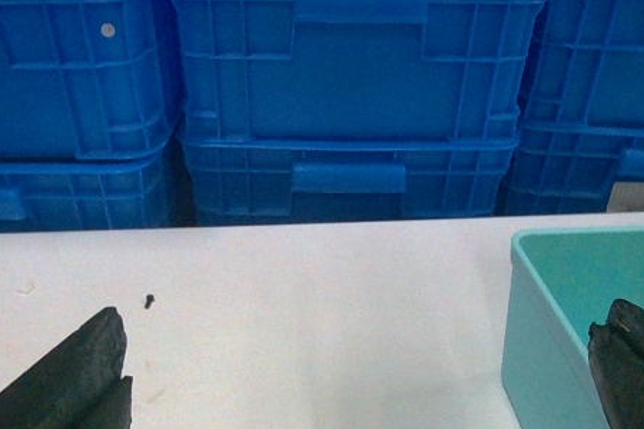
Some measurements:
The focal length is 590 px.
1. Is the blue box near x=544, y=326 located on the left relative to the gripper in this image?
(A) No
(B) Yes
(A)
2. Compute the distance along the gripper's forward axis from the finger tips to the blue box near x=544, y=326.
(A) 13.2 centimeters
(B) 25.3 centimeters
(A)
